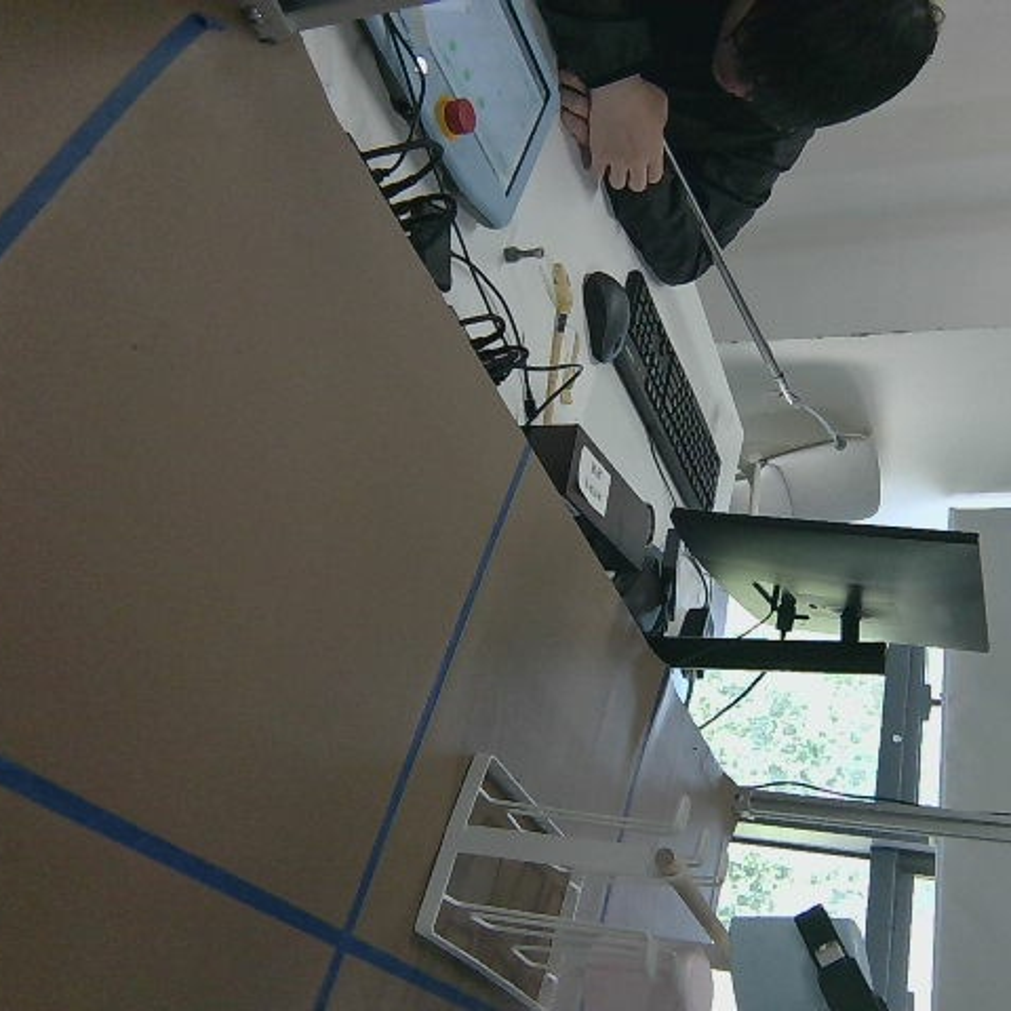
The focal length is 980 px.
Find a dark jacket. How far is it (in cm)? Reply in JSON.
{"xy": [734, 156], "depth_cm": 133.1}
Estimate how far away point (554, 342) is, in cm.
109.1
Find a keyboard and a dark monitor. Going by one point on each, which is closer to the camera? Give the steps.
Keyboard: at (649, 367), depth ≈ 132.2 cm
Dark monitor: at (868, 584), depth ≈ 111.0 cm
Comparison: 111.0 < 132.2
Closer to the camera: dark monitor
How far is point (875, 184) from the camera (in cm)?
241.0
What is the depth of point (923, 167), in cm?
235.7
